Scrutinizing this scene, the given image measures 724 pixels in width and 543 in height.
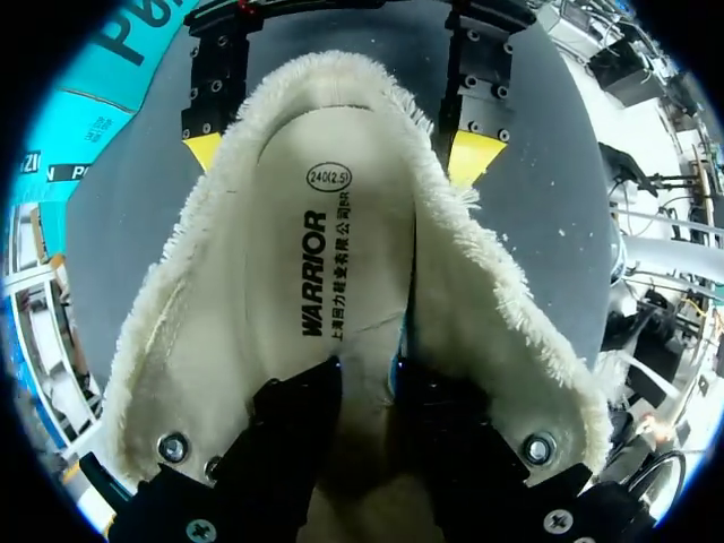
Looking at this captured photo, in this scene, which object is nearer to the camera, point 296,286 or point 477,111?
point 477,111

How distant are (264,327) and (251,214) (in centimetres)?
4.6

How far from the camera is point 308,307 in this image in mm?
94

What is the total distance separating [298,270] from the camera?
9.1 centimetres

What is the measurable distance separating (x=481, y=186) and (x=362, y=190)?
0.06 metres

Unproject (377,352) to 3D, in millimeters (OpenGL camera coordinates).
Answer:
(4, -31, -97)

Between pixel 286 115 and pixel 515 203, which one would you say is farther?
pixel 515 203

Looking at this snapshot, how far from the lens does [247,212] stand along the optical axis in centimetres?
7.9

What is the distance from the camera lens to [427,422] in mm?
61

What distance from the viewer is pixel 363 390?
9.8 cm

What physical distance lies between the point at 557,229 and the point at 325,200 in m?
0.13

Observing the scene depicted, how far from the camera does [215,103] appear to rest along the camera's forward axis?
0.05 m

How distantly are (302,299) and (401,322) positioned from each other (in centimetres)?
4.1

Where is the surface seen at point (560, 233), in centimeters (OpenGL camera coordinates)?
(11.3, 2.6, -10.5)

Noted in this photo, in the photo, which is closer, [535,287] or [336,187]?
[336,187]

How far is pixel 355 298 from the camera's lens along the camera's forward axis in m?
0.09

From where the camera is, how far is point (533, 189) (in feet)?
0.33
